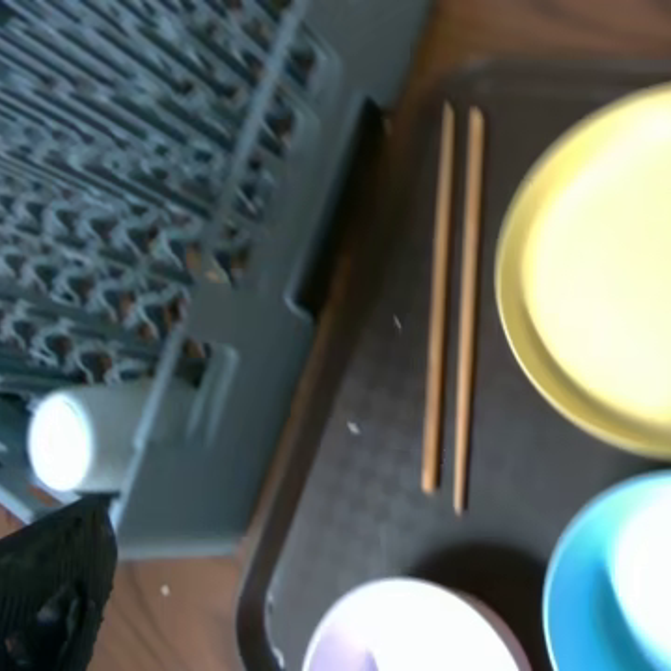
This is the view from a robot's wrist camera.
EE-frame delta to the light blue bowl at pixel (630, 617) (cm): 10 right; 16 down; 13 forward
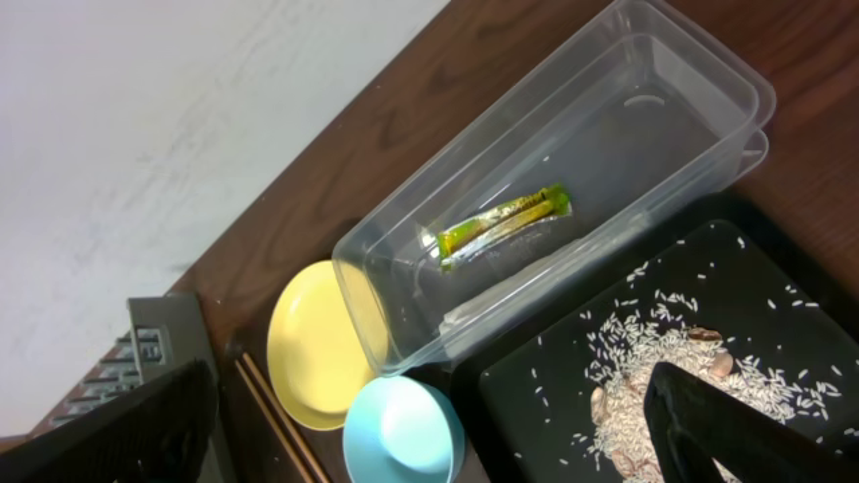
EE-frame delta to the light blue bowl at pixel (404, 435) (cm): 2 left; 28 down; 24 forward
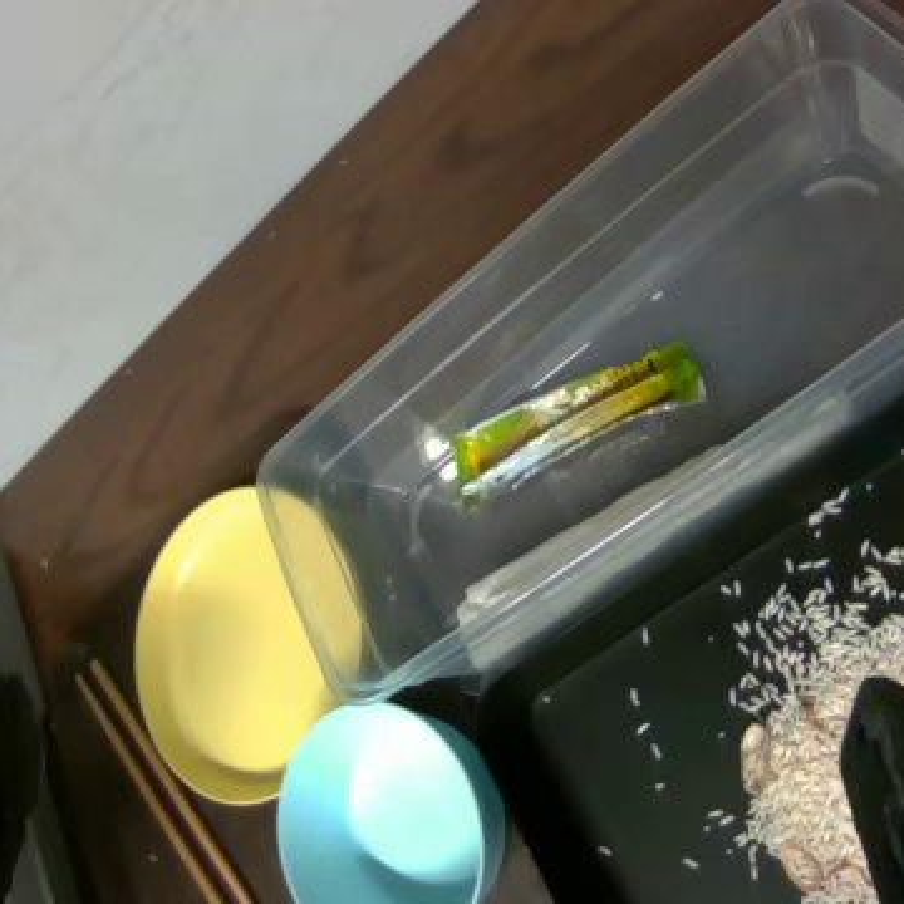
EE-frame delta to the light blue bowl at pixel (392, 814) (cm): 2 left; 28 down; 24 forward
